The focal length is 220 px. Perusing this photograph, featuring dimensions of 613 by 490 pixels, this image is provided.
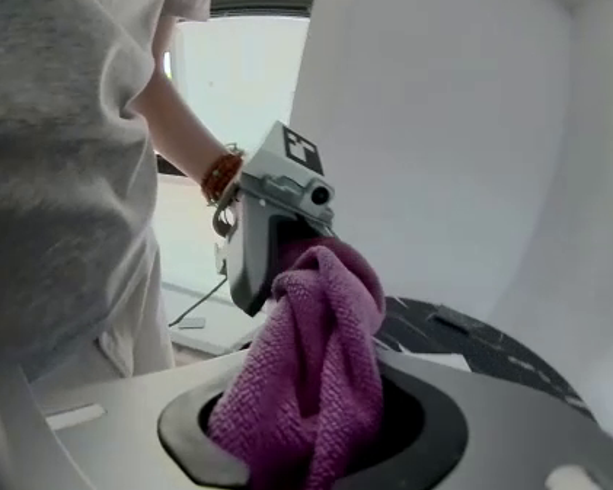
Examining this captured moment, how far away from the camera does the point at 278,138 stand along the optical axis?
0.619 feet

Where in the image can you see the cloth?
(303, 396)

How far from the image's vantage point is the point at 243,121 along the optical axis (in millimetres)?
935

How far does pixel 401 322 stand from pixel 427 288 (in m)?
0.462

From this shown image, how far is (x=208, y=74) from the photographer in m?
0.851

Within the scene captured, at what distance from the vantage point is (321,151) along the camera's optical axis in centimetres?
69.4

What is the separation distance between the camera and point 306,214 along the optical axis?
0.655 feet

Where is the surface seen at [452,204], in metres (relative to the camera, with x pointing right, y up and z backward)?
(0.532, 0.147, -0.703)

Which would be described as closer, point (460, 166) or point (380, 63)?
point (380, 63)

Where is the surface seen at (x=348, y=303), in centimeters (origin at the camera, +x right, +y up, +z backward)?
(1.8, -2.5, -9.0)

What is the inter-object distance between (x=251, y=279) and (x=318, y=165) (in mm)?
143

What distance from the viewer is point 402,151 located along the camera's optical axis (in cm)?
66.1

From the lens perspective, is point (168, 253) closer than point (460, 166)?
No

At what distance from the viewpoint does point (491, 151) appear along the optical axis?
1.980 feet

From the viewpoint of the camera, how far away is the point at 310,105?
2.112ft

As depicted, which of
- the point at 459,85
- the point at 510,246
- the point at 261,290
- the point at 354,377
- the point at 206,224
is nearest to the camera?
the point at 354,377

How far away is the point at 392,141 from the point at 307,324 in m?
0.737

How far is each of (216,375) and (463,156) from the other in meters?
0.881
